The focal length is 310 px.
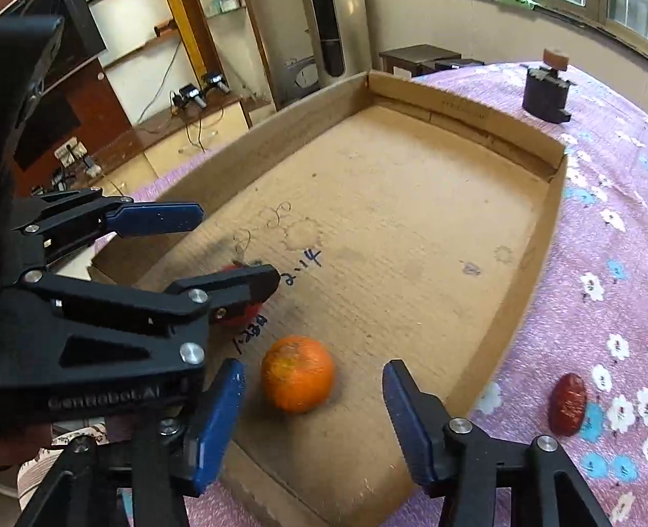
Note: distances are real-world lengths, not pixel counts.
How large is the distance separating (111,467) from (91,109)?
6.900 ft

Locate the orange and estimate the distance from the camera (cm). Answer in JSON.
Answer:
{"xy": [298, 380], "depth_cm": 11.8}

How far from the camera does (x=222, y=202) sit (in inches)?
8.73

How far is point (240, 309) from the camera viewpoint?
0.391ft

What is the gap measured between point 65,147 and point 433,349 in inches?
86.47

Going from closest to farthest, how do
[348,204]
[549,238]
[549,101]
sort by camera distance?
[549,238], [348,204], [549,101]

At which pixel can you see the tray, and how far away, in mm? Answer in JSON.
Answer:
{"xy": [456, 110], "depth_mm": 243}

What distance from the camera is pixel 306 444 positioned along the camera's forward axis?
12.7cm

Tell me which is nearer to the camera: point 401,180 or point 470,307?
point 470,307

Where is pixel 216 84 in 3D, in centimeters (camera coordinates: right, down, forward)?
(-60.8, -105.0, 153.4)

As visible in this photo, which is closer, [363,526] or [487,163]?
[363,526]

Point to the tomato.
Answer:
(248, 314)

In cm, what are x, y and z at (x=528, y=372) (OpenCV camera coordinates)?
(10.8, 5.4, 13.1)

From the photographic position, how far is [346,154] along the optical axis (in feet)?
0.813

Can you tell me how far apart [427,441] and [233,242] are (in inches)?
6.60

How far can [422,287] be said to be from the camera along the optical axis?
169mm

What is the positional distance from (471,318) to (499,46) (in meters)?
1.545

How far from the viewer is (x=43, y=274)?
72mm

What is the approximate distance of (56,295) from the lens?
7.1 cm

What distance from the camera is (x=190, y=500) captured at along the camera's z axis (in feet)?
0.356
